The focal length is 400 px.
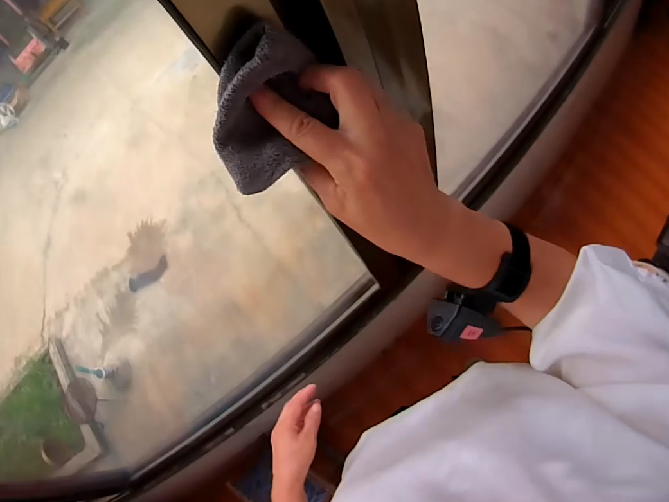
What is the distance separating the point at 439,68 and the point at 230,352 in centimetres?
178.1

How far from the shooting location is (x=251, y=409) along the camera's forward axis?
0.819m

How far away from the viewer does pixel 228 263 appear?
1.826 metres

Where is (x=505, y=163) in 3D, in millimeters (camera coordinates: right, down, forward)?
(408, -191, 854)

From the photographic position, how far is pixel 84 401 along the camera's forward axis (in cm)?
168.1

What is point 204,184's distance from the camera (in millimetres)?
2042

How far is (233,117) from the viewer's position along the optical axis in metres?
0.212

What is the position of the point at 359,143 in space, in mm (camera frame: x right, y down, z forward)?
(15, -60, 219)

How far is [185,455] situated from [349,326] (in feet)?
1.641

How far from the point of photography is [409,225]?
0.809 feet

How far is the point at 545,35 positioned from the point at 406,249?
2035mm

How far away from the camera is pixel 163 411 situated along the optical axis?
169.4cm

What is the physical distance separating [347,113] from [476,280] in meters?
0.152

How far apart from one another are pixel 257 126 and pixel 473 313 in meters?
0.214

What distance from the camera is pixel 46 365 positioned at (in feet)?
6.205

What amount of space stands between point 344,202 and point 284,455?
13.94 inches

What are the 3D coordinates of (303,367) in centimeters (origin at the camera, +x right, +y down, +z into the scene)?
(-6.2, 25.3, 83.0)

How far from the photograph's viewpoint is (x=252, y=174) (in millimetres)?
231
